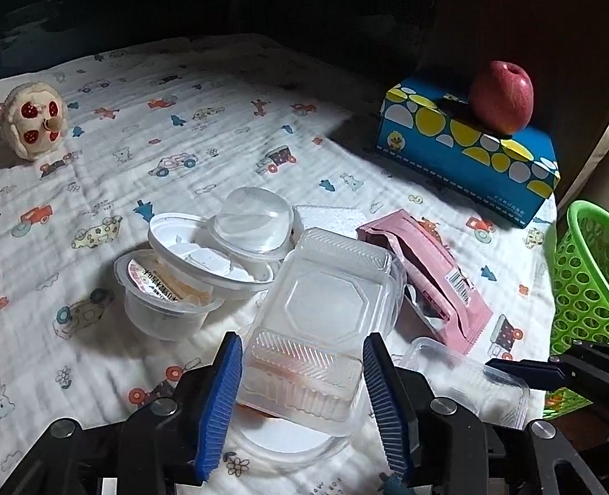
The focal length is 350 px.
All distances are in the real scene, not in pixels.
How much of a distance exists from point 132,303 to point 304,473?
13.7 cm

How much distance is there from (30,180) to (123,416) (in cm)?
27.2

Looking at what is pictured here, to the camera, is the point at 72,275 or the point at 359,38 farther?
the point at 359,38

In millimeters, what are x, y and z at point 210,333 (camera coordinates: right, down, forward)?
(-62, 56, 219)

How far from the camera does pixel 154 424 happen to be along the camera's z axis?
0.221 feet

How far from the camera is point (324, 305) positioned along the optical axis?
0.14m

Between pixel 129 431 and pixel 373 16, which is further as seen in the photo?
pixel 373 16

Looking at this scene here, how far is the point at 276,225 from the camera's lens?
26.0 centimetres

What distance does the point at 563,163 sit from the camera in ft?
1.35

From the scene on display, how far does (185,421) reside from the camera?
0.07 meters

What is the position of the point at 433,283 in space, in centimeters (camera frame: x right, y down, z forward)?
(9.6, 2.7, 24.9)

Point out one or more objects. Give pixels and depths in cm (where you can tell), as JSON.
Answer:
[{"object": "clear hinged clamshell box", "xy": [324, 322]}, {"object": "lidded pudding cup", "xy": [165, 300], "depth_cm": 18.5}, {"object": "clear dome lid", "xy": [253, 223]}, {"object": "white tub", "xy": [205, 260]}, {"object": "green basket", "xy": [596, 277], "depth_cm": 25.6}]

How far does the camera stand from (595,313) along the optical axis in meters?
0.27

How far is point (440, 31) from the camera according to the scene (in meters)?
0.42

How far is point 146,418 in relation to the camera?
0.07m

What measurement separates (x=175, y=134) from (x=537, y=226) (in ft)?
1.50

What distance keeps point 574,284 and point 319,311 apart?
33.5 centimetres

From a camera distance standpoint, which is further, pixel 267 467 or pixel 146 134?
pixel 146 134
